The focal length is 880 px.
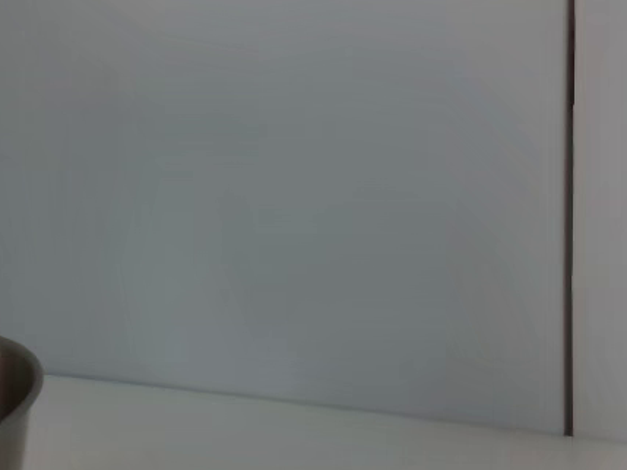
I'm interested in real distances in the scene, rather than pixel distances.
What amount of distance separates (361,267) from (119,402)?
0.555 ft

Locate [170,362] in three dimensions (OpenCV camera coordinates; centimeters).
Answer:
(-8.8, 7.9, 53.9)

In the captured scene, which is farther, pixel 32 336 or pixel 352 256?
pixel 32 336

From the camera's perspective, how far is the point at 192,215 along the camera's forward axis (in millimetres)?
514

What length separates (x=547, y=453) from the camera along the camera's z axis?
44.4 centimetres

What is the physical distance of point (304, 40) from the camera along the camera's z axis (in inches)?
18.51

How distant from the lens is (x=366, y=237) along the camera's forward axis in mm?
477

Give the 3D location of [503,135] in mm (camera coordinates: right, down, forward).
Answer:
(93, -49, 441)

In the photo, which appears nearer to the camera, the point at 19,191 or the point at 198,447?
the point at 198,447

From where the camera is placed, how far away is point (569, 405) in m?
0.456

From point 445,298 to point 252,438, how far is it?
0.126 metres

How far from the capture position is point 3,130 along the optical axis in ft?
1.825

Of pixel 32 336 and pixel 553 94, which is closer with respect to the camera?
pixel 553 94

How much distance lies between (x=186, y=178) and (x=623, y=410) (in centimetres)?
26.4

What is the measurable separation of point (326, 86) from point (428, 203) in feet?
0.269

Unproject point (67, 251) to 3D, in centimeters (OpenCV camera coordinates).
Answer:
(-15.5, 1.1, 55.3)

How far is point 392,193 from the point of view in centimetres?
46.7

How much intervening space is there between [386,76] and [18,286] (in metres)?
0.283

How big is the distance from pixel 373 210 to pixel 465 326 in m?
0.077

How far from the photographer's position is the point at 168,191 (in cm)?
51.7

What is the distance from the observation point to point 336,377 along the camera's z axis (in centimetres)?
50.1
